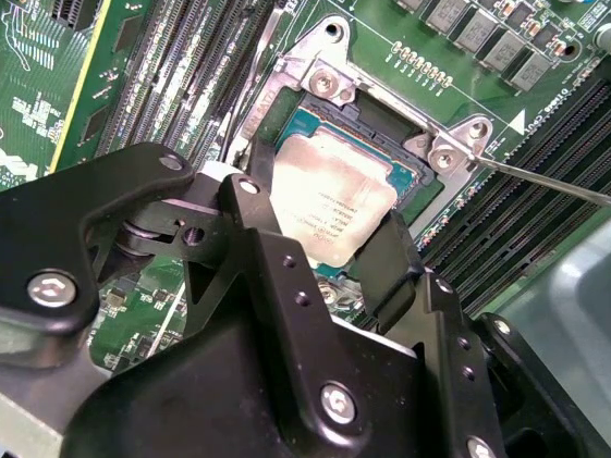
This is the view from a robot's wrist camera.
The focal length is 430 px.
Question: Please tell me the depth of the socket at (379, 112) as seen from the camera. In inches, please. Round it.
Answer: 5 inches

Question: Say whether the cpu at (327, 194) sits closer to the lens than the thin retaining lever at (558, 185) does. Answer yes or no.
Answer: no

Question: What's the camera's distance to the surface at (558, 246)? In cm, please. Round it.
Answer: 16 centimetres

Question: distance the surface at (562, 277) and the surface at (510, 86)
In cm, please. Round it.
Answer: 8 centimetres

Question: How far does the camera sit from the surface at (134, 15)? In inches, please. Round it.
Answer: 4 inches

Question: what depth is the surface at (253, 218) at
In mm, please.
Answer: 98 millimetres

